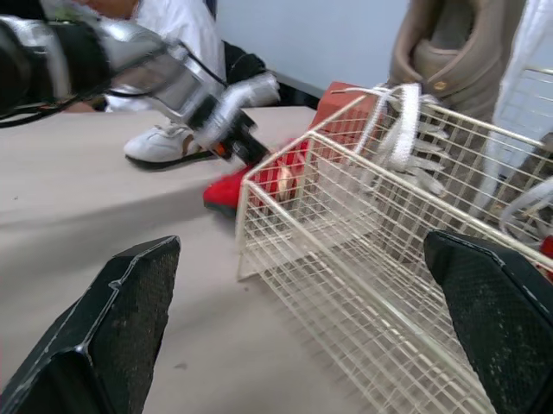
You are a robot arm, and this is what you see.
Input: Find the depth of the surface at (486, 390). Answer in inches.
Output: approximately 2.9 inches
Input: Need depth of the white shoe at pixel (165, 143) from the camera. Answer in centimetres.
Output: approximately 47.0 centimetres
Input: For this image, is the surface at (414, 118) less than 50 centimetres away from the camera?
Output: yes
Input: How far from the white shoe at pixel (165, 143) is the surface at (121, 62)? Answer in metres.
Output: approximately 0.200 metres
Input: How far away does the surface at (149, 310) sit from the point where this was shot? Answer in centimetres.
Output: approximately 7.8 centimetres
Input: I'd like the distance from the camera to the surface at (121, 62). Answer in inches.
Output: approximately 10.8 inches
